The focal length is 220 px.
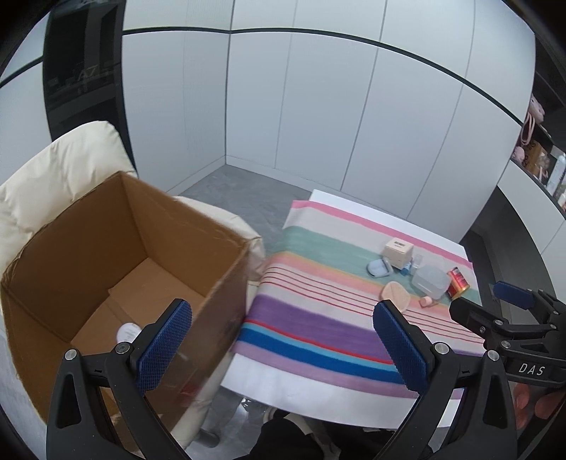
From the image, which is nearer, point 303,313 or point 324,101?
point 303,313

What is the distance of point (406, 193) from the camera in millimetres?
1118

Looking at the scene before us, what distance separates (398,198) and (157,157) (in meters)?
1.401

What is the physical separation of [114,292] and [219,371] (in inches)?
10.16

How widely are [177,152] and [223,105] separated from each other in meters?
0.479

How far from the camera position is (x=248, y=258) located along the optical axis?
224 mm

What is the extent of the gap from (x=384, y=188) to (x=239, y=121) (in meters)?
1.033

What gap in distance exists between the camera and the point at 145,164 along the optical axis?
91.8 centimetres

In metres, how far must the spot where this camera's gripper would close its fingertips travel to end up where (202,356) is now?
0.162

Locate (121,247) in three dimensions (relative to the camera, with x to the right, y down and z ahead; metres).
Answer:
(-0.308, 0.015, 0.336)

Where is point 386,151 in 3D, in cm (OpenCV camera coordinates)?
(57.7, -48.2, 102.7)

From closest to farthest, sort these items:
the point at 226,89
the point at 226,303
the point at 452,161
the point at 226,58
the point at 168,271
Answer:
1. the point at 226,303
2. the point at 168,271
3. the point at 452,161
4. the point at 226,58
5. the point at 226,89

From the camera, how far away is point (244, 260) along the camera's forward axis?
21.4cm

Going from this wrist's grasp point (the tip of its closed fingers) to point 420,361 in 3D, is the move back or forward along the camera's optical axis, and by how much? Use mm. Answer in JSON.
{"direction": "back", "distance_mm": 72}

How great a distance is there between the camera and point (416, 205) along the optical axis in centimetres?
112.4

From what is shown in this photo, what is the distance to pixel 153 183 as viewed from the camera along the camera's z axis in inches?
40.39

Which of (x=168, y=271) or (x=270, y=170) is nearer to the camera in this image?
(x=168, y=271)

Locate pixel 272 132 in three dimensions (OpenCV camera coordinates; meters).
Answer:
(-0.057, -0.675, 1.264)

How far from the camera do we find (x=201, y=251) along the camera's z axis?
284 millimetres

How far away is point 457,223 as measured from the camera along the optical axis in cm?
103.1

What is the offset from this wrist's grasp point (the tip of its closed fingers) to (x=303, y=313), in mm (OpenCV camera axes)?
(37, 89, 216)

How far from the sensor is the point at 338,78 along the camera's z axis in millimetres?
881

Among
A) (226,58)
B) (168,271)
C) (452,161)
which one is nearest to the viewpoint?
(168,271)

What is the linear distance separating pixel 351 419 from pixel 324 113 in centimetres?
127.4

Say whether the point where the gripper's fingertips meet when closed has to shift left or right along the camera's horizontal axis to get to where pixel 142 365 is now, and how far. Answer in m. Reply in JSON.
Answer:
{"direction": "left", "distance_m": 0.050}

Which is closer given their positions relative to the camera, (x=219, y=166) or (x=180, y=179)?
(x=180, y=179)

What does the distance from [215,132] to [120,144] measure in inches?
41.24
